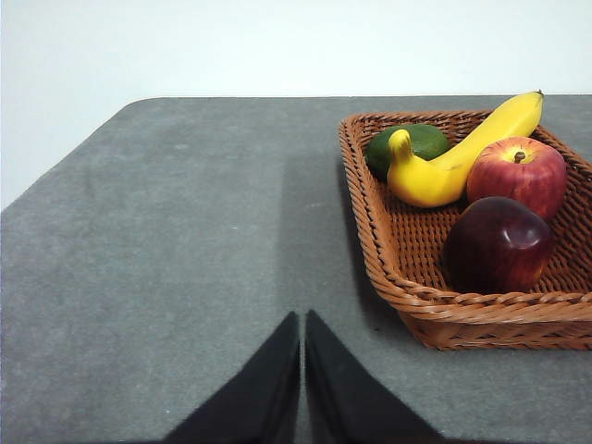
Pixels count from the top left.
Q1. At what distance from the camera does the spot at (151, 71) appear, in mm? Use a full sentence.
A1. Relative to the camera, the spot at (151, 71) sits at a depth of 673 millimeters.

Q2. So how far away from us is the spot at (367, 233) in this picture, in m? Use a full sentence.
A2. The spot at (367, 233) has a depth from the camera of 0.258 meters.

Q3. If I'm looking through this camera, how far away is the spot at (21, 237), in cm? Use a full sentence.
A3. The depth of the spot at (21, 237) is 36.5 centimeters.

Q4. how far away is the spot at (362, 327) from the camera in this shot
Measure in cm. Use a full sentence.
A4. The camera sees the spot at (362, 327) at a depth of 27.6 centimeters.

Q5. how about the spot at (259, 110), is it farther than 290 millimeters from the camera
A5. yep

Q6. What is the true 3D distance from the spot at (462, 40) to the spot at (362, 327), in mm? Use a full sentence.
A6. The Euclidean distance from the spot at (462, 40) to the spot at (362, 327) measures 560 millimeters.

